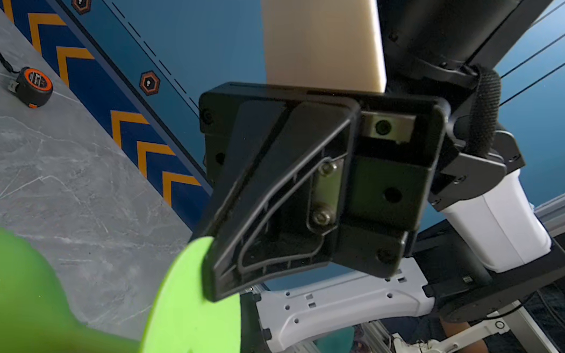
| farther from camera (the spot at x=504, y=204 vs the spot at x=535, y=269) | the spot at x=535, y=269 |
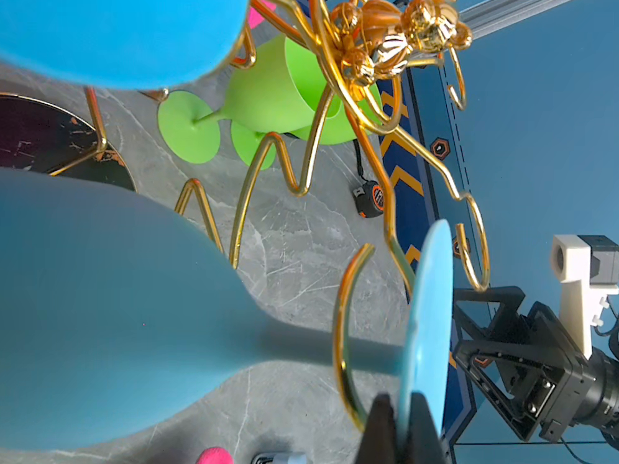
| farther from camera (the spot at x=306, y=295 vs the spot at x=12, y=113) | the spot at x=306, y=295 |
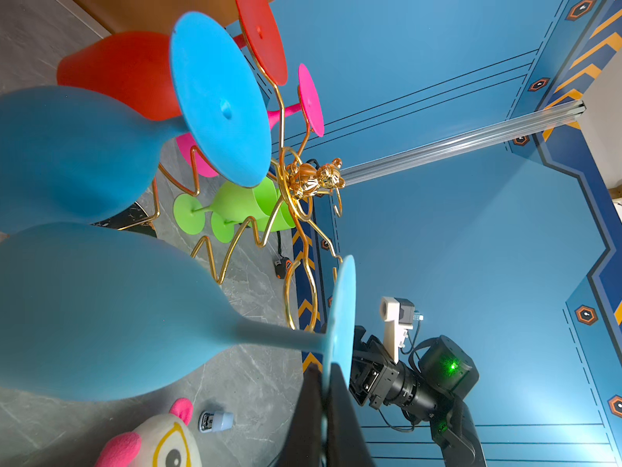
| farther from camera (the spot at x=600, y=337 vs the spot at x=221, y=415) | the spot at x=600, y=337 |
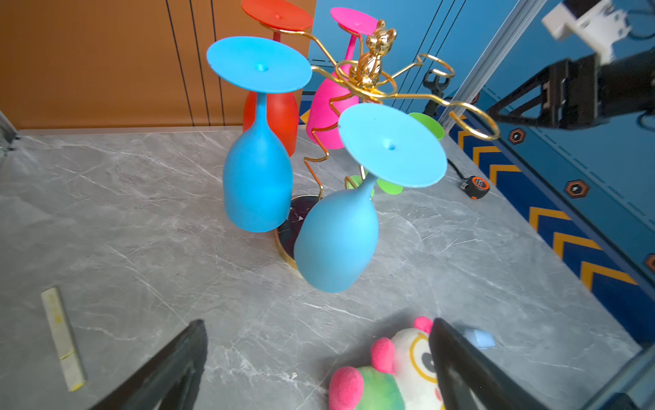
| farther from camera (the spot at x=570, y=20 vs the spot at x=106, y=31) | the spot at x=106, y=31 |
